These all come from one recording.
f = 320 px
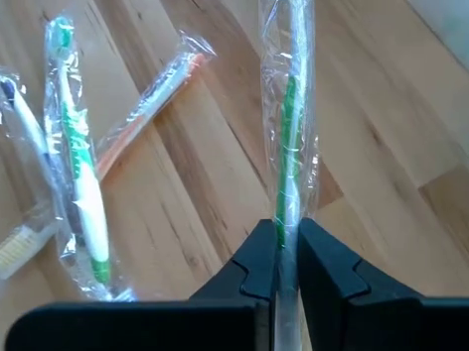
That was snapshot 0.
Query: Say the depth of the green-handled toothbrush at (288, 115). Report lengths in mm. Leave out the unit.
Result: 99
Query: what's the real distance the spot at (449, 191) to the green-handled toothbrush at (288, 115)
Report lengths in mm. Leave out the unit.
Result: 157
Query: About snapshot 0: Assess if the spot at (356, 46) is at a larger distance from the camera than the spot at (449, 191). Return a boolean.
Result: true
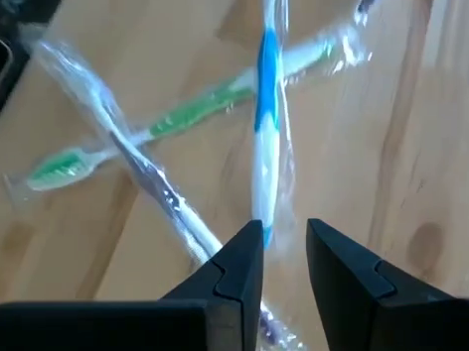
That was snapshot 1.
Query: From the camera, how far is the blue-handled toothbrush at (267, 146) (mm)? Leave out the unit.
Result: 165
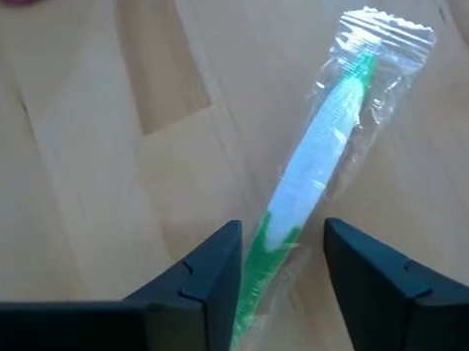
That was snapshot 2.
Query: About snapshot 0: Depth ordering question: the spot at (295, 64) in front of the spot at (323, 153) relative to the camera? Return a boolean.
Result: true
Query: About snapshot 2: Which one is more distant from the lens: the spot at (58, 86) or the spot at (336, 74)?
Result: spot at (58, 86)
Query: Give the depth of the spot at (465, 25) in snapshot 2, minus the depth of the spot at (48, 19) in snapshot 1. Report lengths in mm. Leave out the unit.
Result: -124
